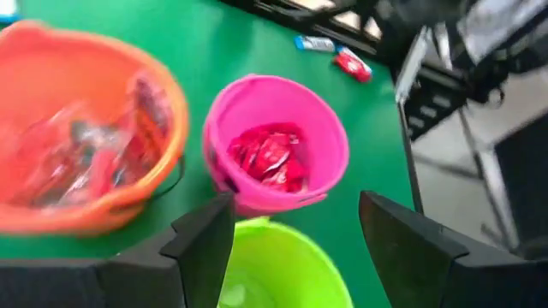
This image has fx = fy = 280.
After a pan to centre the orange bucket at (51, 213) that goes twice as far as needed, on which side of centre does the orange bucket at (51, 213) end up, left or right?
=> right
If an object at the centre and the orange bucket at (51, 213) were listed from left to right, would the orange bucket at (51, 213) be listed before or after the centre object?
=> before
